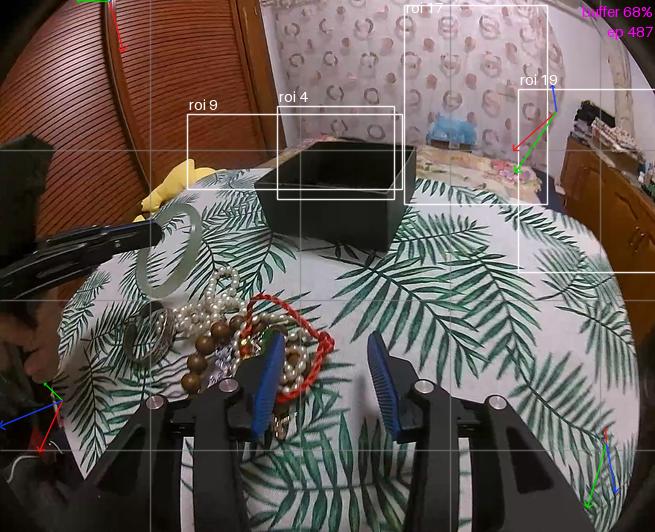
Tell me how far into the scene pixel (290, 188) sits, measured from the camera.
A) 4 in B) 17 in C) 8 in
C)
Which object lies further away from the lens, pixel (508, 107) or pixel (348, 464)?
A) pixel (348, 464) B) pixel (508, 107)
B)
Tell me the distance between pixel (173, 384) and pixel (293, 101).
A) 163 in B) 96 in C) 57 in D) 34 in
B)
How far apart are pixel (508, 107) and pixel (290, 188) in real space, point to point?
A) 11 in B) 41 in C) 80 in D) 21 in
C)
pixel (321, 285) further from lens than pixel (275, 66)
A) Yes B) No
B)
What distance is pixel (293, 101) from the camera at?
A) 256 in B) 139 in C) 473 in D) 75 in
D)
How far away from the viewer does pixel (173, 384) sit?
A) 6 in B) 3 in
A)
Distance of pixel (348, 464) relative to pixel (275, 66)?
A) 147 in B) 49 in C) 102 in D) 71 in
C)
